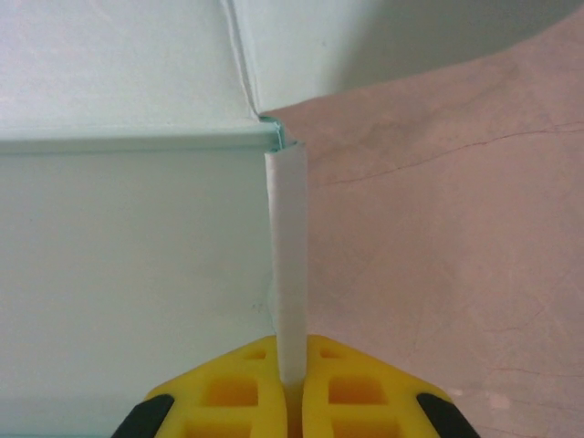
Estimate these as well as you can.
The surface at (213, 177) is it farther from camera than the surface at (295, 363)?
Yes.
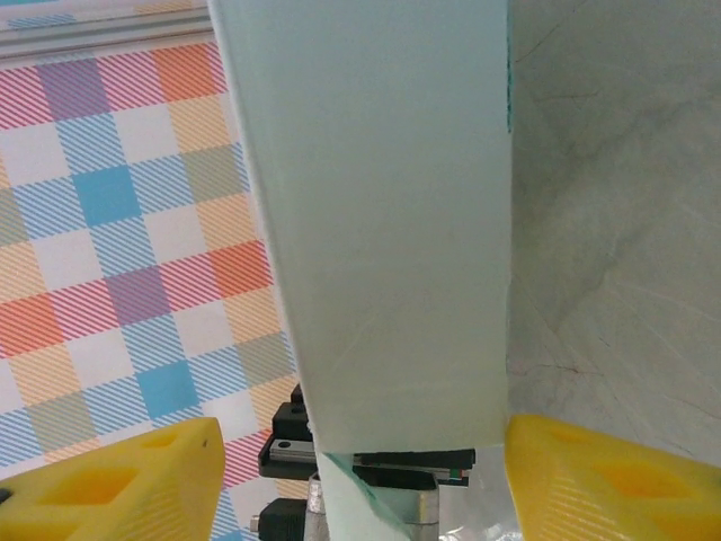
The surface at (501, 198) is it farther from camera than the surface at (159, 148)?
No.
